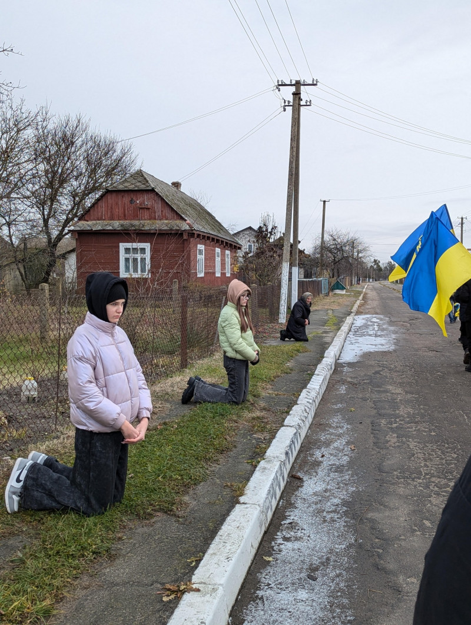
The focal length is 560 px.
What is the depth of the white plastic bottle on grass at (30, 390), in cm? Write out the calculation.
Endpoints: (28, 376), (28, 400)
Actual size ≈ 28.7 cm
Apparent size = 400 − 376 = 24 px
Depth = focal length × actual size / apparent size = 560 × 28.7 / 24 = 669.7 cm
